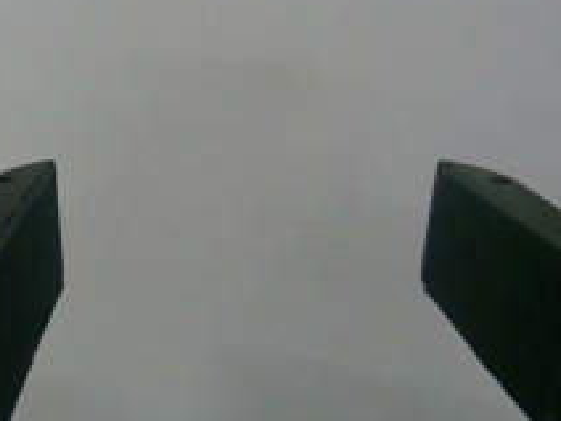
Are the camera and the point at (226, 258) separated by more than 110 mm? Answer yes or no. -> yes
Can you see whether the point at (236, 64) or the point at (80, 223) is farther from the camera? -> the point at (236, 64)
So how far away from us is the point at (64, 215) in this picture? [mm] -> about 182 mm
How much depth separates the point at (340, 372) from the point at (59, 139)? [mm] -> about 31 mm
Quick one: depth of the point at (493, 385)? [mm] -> about 166 mm
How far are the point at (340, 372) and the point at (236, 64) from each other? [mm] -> about 114 mm
